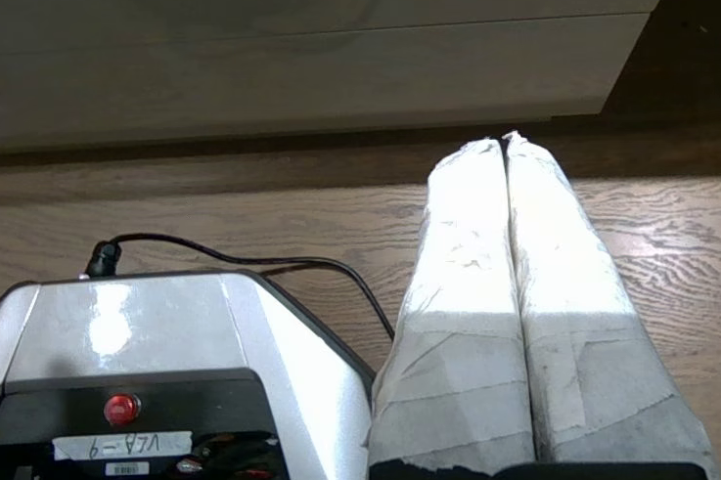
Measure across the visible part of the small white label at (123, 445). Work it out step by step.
Actual span ≈ 13.2 cm
Opposite edges: (54, 450), (191, 442)
Span in the image = √((191 − 54)² + (450 − 442)²) = 137 px
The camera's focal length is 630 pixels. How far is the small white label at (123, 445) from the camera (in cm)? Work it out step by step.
Distance from the camera = focal length × actual span / span in the image = 630 × 13.2 / 137 = 60.7 cm
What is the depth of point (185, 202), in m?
0.905
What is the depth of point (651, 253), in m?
0.868
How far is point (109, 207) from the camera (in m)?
0.908
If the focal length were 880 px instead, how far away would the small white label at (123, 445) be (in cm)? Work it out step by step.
Distance from the camera = focal length × actual span / span in the image = 880 × 13.2 / 137 = 84.8 cm
